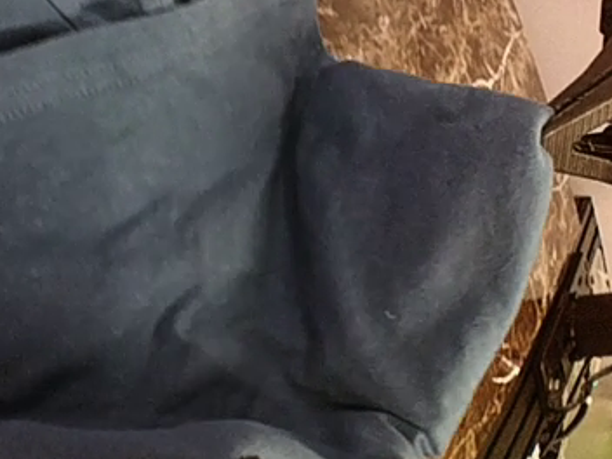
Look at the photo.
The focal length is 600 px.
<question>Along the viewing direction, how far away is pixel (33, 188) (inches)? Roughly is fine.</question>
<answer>6 in.</answer>
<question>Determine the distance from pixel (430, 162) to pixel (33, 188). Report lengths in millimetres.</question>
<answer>127 mm.</answer>
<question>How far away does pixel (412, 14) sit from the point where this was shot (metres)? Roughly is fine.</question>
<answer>0.39 m.</answer>
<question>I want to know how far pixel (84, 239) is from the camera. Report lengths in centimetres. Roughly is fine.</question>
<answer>17 cm.</answer>
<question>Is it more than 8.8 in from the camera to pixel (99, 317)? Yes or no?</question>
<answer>No.</answer>
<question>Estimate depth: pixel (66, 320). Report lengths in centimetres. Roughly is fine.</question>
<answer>17 cm.</answer>
